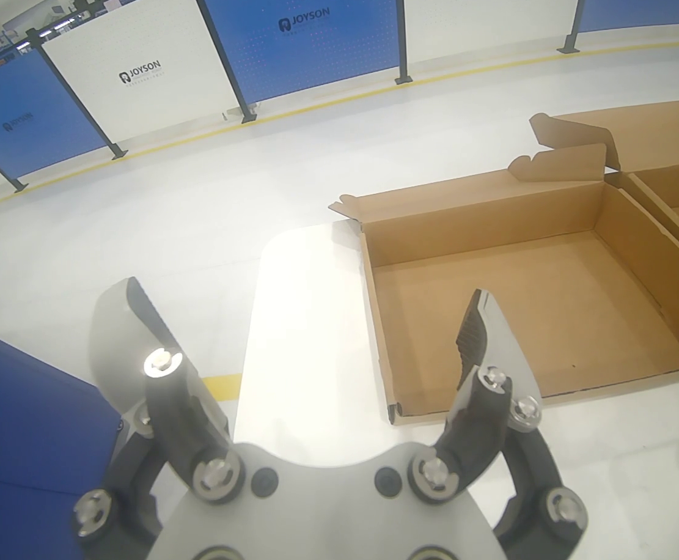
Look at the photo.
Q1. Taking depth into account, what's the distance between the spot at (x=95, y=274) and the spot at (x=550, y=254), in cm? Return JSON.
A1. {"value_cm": 224.8}

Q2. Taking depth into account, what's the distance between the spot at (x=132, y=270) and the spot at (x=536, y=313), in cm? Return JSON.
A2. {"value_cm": 199.9}

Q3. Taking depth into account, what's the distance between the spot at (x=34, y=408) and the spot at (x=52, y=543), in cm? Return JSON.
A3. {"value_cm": 38.0}

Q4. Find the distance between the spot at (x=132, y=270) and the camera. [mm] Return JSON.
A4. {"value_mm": 1687}

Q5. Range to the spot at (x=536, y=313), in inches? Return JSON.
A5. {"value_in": 12.9}

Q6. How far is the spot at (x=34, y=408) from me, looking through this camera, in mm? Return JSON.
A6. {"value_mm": 748}

